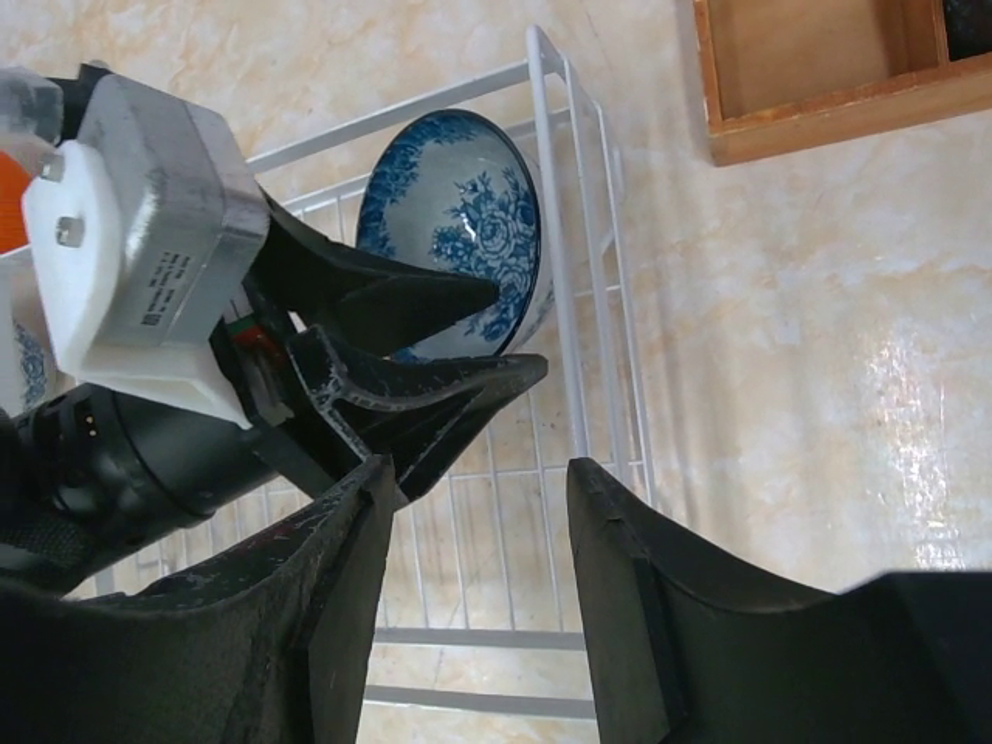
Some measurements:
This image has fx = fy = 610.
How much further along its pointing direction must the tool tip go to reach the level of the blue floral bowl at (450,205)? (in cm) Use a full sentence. Counting only the direction the gripper points, the blue floral bowl at (450,205) is ahead of the jaw tips by 17.9 centimeters.
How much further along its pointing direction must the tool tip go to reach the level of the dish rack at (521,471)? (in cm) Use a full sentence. Counting only the direction the gripper points, the dish rack at (521,471) is ahead of the jaw tips by 10.9 centimeters.
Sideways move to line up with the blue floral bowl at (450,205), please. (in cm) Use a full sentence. With respect to the gripper tips, the lateral displacement of the blue floral bowl at (450,205) is 1.8 centimeters to the left.
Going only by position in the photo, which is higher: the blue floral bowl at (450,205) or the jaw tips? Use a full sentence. In the photo, the blue floral bowl at (450,205) appears higher than the jaw tips.
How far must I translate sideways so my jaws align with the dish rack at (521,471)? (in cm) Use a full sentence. Lining my fingers up with the dish rack at (521,471) takes a sideways move of 1.9 centimeters to the right.
